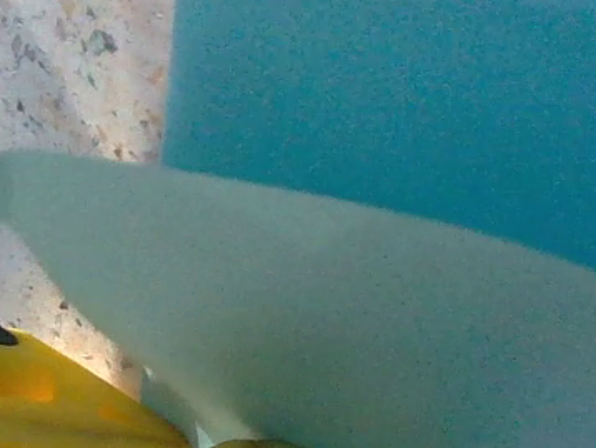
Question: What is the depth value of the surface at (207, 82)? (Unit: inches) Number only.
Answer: 3.2

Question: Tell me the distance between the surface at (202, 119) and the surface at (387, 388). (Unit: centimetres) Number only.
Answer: 4.0

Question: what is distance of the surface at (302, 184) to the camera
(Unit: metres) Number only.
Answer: 0.078

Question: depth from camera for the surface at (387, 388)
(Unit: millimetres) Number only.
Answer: 75

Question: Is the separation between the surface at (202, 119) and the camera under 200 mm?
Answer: Yes.

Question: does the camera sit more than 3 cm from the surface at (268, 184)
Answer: Yes.

